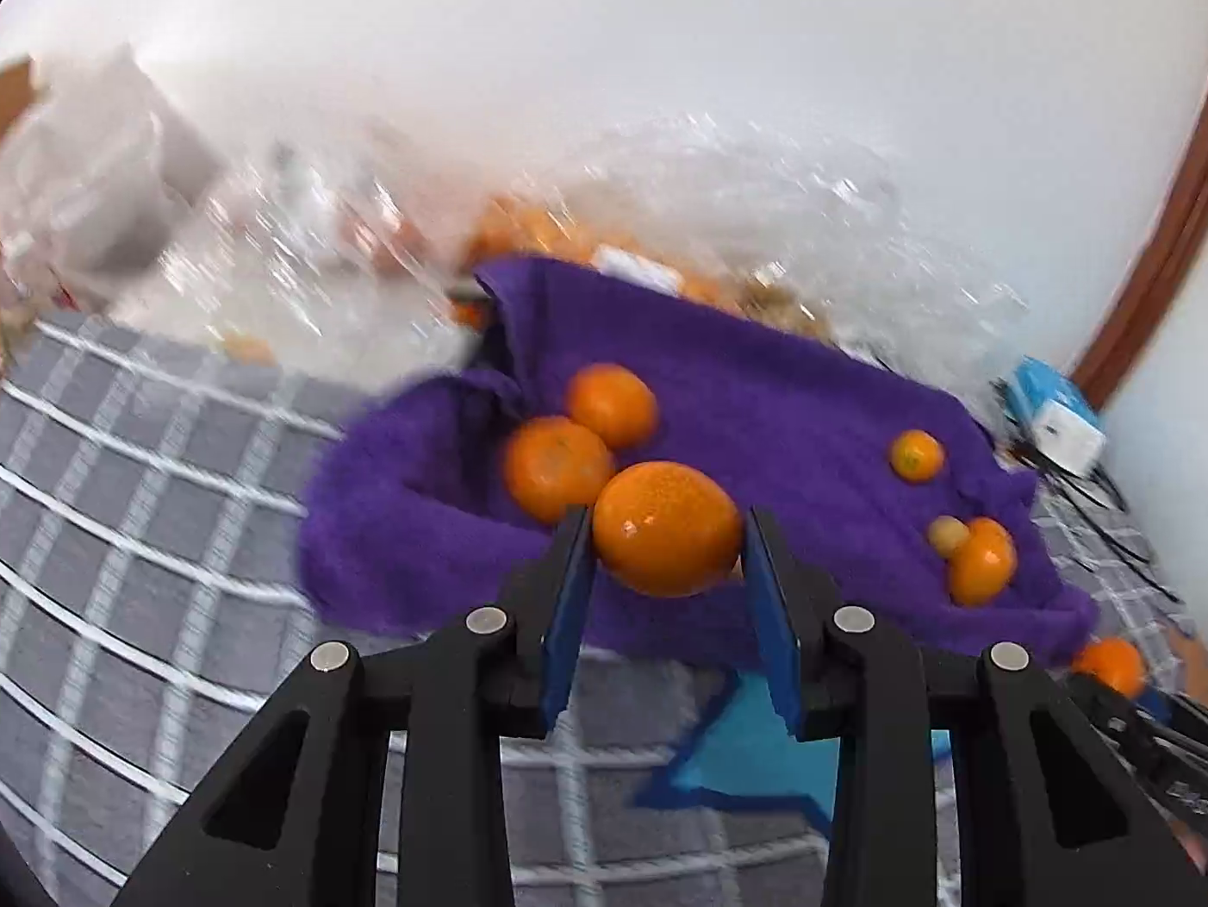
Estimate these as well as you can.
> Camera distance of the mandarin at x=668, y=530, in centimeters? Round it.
About 10 centimeters from the camera.
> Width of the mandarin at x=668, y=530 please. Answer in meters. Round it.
Somewhere near 0.03 meters.
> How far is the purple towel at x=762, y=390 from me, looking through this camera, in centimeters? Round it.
Depth: 33 centimeters.
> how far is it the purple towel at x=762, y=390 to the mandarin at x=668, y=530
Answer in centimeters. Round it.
Around 24 centimeters.
